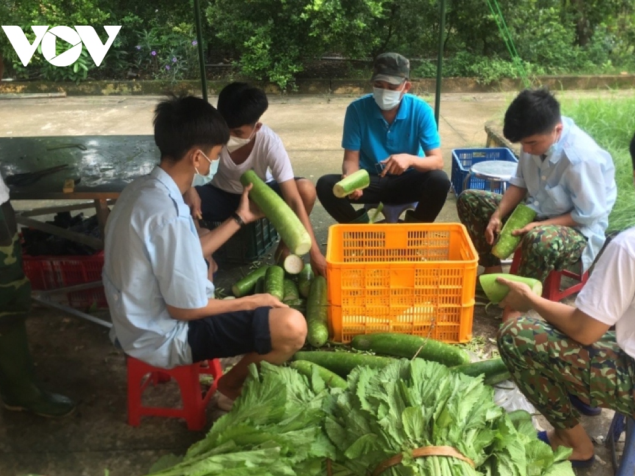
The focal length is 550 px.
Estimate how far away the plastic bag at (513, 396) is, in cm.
316.2
